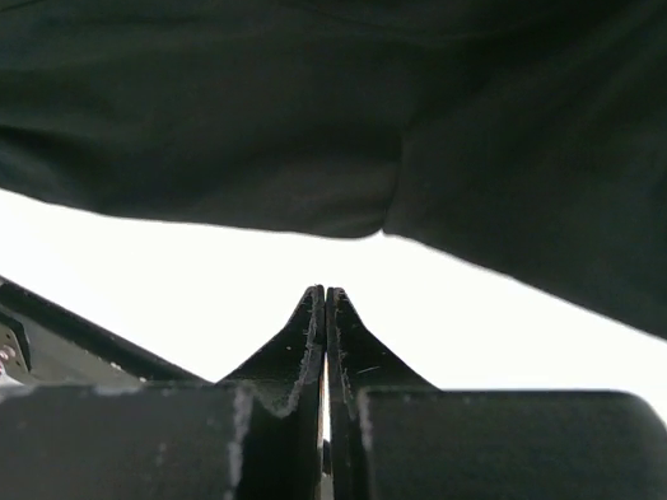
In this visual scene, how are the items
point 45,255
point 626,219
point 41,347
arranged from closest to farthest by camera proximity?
1. point 626,219
2. point 45,255
3. point 41,347

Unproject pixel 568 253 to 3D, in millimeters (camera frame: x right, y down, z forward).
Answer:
(90, 1, 193)

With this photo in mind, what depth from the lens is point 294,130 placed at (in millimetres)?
213

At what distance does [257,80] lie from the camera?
0.206 meters

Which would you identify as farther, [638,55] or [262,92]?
[262,92]

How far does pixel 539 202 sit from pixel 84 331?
1.254 ft

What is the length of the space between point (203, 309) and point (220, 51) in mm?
183

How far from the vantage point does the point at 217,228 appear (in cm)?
28.6

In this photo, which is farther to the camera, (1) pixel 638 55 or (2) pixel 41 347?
(2) pixel 41 347

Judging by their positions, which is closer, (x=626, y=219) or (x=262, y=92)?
(x=626, y=219)

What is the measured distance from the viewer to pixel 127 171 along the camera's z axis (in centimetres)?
27.4

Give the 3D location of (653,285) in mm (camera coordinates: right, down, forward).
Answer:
(119, 13, 187)

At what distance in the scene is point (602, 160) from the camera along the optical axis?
0.170 m

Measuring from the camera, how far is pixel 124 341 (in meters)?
0.403

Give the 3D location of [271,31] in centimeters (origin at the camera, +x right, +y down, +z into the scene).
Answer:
(-2.4, -8.6, 19.2)

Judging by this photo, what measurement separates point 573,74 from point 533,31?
0.019 meters

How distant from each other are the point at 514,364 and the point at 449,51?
16.3 centimetres

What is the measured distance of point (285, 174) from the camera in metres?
0.230

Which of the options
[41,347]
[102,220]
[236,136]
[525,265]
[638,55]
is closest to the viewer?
[638,55]

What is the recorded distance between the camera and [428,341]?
0.272m

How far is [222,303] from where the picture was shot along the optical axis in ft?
1.063

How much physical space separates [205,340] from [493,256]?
0.735 feet

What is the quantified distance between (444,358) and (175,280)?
0.585 ft
